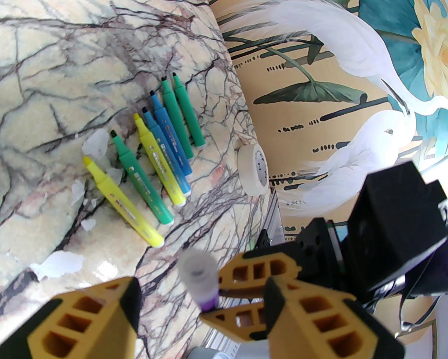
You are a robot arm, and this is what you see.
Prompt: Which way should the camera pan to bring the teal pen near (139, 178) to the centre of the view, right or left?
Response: left

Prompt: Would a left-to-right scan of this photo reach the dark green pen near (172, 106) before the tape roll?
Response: yes

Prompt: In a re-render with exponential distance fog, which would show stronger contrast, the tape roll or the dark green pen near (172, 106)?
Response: the dark green pen

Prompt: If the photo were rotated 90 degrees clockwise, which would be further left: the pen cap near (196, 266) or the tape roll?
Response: the pen cap

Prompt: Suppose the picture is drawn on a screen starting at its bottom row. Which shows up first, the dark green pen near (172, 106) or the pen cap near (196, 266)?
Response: the pen cap

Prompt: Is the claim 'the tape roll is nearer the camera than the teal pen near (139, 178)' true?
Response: no

